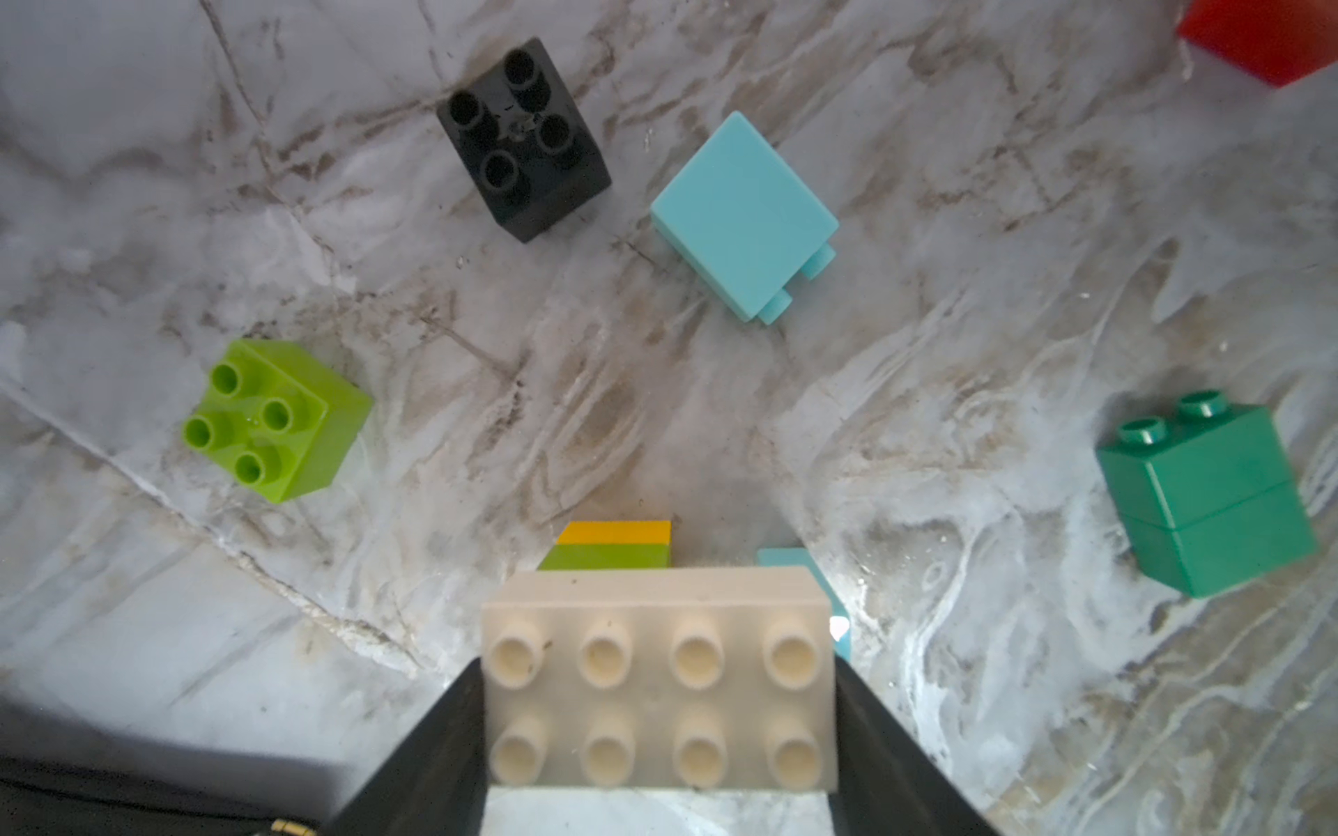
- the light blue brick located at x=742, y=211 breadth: 4 cm
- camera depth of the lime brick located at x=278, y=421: 13 cm
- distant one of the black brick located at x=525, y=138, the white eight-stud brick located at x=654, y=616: The black brick
